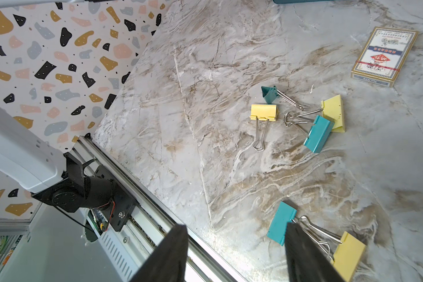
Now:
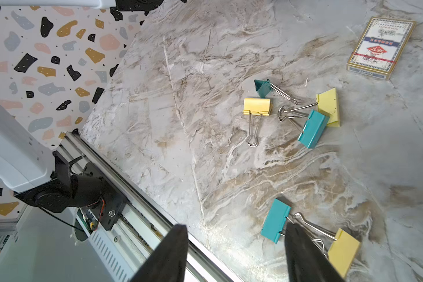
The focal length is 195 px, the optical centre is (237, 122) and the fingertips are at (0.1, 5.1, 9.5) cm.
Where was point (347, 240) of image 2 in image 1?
[353, 243]
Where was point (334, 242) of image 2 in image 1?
[339, 245]
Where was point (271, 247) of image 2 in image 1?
[277, 250]
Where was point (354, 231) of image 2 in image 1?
[360, 235]
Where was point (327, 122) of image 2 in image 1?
[332, 127]
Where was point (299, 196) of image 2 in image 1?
[305, 199]
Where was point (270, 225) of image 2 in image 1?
[276, 228]
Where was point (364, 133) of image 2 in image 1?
[368, 138]
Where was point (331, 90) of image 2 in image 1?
[336, 96]
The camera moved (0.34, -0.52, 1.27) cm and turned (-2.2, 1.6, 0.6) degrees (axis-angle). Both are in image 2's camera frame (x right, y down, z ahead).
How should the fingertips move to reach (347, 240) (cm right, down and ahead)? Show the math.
In image 1: (353, 243)
Lens distortion: small
Corrected for the turn = (353, 243) rotated by (2.2, -1.6, -0.6) degrees = (344, 230)
Disparity in y = 230 - 240 = -10 px
Pixels from centre = 230 - 122 = 108 px
Depth = (focal length · move down - pixels from centre · move ahead) / disparity = (195 · (-0.52) - 108 · 1.27) / (-10) = (-101.4 - 137.16) / (-10) = -238.56 / (-10) = 23.9 cm
Right of the camera ≈ 13.6 cm
Down from the camera ≈ 13.7 cm
Offset = (right, down, depth) - fingertips = (13.6, 13.7, 23.9) - (0.1, 5.1, 9.5) = (13.5, 8.6, 14.4) cm
Would the fingertips close on that exact spot? no
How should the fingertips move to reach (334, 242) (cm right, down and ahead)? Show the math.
In image 1: (339, 245)
Lens distortion: small
Corrected for the turn = (339, 245) rotated by (2.2, -1.6, -0.6) degrees = (331, 232)
Disparity in y = 232 - 242 = -10 px
Pixels from centre = 232 - 122 = 110 px
Depth = (focal length · move down - pixels from centre · move ahead) / disparity = (195 · (-0.52) - 110 · 1.27) / (-10) = (-101.4 - 139.7) / (-10) = -241.1 / (-10) = 24.1 cm
Right of the camera ≈ 12.1 cm
Down from the camera ≈ 14.0 cm
Offset = (right, down, depth) - fingertips = (12.1, 14.0, 24.1) - (0.1, 5.1, 9.5) = (12.0, 8.9, 14.6) cm
Would the fingertips close on that exact spot? no
